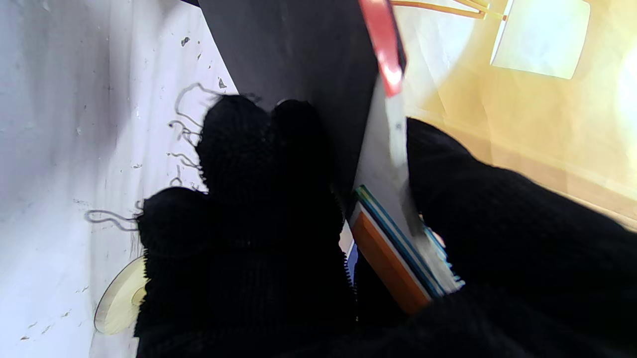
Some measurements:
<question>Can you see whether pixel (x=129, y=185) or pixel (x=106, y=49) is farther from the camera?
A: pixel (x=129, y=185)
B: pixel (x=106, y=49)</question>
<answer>A</answer>
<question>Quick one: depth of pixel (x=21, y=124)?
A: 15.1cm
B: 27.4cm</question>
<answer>A</answer>
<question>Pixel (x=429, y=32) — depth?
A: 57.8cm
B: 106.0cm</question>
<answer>A</answer>
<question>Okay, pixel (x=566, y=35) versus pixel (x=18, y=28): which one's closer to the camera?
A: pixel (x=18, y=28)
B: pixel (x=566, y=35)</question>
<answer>A</answer>
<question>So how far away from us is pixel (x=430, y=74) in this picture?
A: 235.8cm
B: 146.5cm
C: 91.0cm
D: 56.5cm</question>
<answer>D</answer>
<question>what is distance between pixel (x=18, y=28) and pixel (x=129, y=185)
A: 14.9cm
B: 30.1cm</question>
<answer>A</answer>
